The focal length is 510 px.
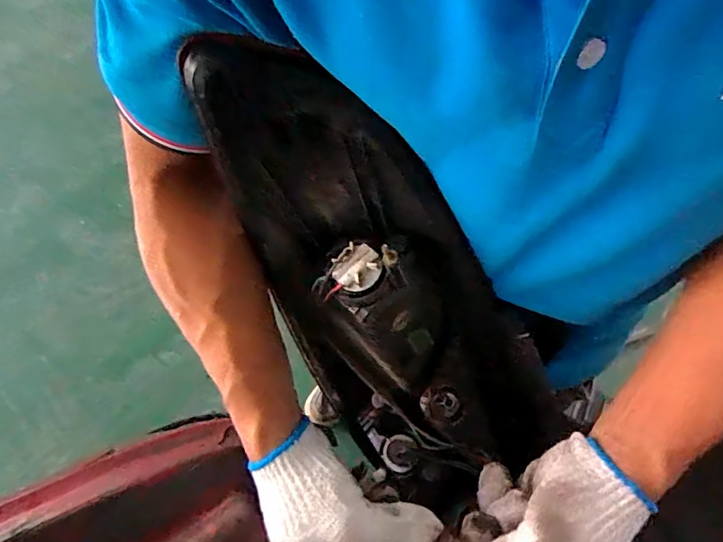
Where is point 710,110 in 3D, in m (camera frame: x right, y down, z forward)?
(0.138, -0.063, 0.201)

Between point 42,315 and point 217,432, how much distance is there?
1.243 m

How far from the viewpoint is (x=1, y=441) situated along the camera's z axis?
1.342 metres

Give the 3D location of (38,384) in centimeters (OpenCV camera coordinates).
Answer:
(-89.3, 31.4, 140.8)

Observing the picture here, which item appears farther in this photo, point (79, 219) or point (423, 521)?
point (79, 219)

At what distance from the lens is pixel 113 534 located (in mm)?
374

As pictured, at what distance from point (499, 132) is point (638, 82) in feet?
0.189

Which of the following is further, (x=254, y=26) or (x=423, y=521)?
(x=423, y=521)

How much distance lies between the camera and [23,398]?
1.383m

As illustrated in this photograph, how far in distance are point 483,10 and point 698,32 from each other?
75mm

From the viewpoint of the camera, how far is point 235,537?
0.388 m

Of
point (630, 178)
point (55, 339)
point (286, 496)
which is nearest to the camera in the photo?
point (630, 178)

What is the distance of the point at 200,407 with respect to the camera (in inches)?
56.69

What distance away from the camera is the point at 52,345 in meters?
1.438

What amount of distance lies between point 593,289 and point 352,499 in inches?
8.52

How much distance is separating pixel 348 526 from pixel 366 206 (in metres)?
0.207

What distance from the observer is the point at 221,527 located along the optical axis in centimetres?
39.4

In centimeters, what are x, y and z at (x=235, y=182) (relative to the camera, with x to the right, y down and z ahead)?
(-8.0, -5.7, 32.5)

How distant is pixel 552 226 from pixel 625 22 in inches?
5.34

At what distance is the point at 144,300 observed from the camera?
5.395 ft

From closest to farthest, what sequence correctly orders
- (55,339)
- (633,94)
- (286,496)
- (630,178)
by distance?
(633,94), (630,178), (286,496), (55,339)

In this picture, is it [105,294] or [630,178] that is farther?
[105,294]

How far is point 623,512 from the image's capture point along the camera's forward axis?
314mm
